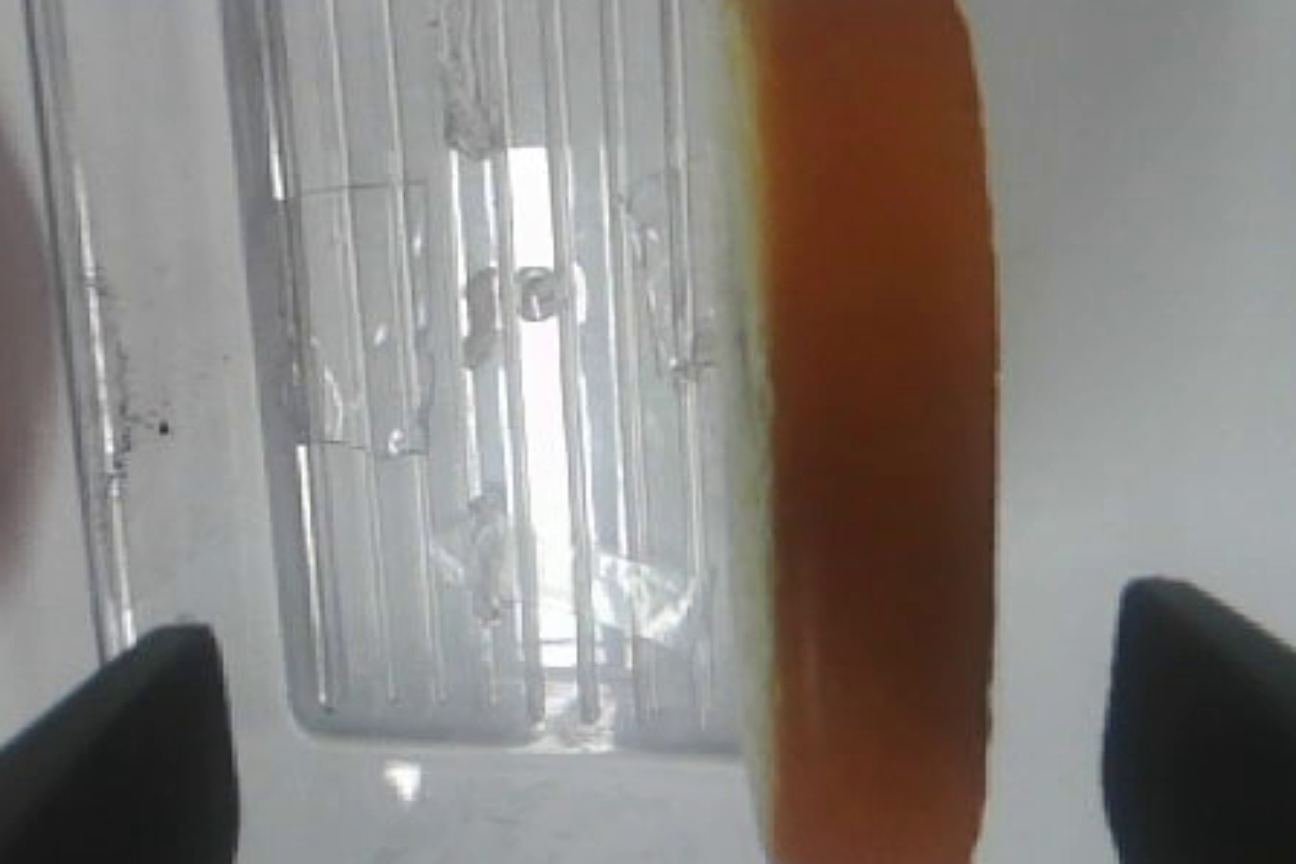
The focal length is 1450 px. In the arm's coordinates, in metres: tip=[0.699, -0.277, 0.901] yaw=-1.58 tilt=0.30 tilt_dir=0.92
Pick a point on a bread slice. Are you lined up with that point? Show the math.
Bread slice: at (859, 416)
Going straight down, the gripper lands at: (820, 356)
Gap right in the picture ≈ 0.016 m
Gap up in the picture ≈ 0.024 m, after correcting for the viewing angle (in raw pixels, the point is below the landing spot)
Picture right, in the arm's axes = (cos(yaw), sin(yaw)) = (cos(-1.58), sin(-1.58)) = (-0.009, -1.000)
Picture up, in the arm's axes = (-sin(yaw), cos(yaw)) = (1.000, -0.009)
Move = gap right · picture right + gap up · picture up = 0.016 · (-0.009, -1.000) + 0.024 · (1.000, -0.009) = (0.024, -0.016) m
Goal = tip + move = (0.699, -0.277) + (0.024, -0.016) = (0.723, -0.293) m
Distance to move = √(0.024² + (-0.016)²) = 0.029 m
Lined up (within 0.02 m)? 0.029 ≥ 0.02, so no
